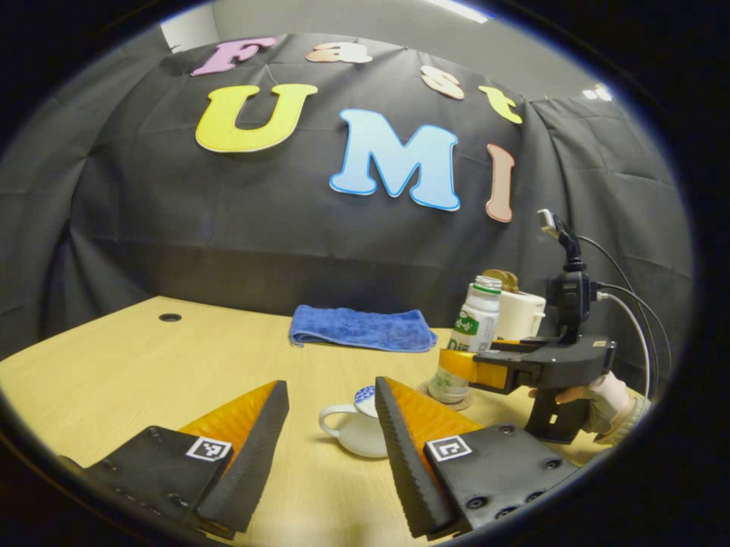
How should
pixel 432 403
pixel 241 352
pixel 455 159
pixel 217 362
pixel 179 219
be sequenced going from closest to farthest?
pixel 432 403 → pixel 217 362 → pixel 241 352 → pixel 179 219 → pixel 455 159

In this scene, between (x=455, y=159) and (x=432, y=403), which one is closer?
(x=432, y=403)

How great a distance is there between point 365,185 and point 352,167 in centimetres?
7.3

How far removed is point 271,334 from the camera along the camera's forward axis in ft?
1.64

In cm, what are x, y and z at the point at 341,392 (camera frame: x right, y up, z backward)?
(-3.0, -20.2, -31.9)

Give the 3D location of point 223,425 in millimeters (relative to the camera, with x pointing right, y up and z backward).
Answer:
(-59, -77, -72)

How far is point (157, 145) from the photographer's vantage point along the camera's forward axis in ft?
1.41

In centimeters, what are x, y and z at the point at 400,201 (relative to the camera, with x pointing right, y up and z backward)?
(10.7, 23.3, -66.1)

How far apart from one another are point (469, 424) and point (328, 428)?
0.17m

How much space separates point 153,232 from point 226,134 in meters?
0.40

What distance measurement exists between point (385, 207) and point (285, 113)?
460 mm

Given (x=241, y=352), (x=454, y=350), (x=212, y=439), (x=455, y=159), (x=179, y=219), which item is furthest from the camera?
(x=455, y=159)

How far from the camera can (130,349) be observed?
247 mm

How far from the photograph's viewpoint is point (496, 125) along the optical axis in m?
0.73

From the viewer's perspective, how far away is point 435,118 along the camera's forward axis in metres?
0.67

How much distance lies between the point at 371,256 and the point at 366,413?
512 millimetres

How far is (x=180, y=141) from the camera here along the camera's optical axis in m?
0.46

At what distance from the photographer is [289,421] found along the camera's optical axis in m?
0.23

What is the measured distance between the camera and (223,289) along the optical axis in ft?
1.95

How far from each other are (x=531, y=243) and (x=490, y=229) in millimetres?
232

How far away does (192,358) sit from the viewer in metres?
0.30

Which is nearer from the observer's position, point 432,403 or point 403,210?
point 432,403

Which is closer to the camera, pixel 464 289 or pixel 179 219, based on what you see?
pixel 179 219
